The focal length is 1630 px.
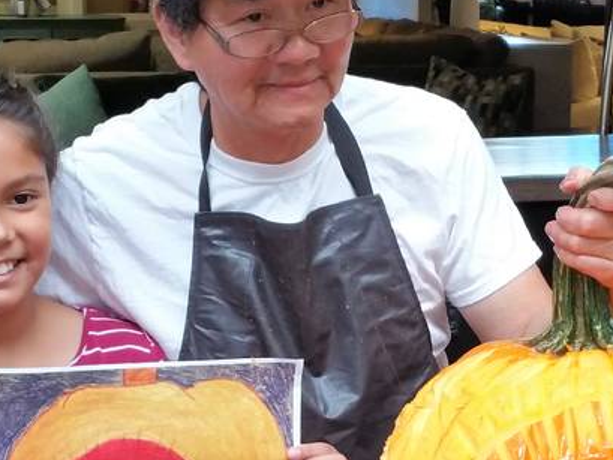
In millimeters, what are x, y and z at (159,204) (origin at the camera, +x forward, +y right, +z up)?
(1661, -148, 25)

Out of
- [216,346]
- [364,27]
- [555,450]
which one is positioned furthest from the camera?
[364,27]

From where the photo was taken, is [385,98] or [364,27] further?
[364,27]

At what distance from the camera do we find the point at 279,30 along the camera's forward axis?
1.56 metres

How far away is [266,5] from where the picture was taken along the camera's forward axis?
1.56 m

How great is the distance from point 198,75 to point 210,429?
465mm

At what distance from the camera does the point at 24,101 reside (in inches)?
60.0

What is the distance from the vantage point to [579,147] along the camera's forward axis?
3.07 metres

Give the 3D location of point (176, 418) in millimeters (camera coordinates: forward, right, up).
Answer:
(1345, -108, -156)

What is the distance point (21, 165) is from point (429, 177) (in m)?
0.46

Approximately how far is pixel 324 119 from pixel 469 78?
4.62m

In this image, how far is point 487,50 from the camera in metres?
6.60

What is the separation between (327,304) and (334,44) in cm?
26

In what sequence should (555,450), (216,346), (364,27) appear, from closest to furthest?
(555,450), (216,346), (364,27)

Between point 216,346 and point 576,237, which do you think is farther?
point 216,346

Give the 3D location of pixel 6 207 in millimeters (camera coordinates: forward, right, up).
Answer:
(1438, -262, 19)

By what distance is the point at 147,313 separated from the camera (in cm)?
163

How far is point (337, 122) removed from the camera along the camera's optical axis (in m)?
1.71

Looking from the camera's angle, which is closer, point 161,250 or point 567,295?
point 567,295

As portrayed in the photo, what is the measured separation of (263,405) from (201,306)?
0.27m

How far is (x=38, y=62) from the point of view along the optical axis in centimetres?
816

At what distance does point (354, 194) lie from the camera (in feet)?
5.50

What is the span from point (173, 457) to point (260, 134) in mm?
403
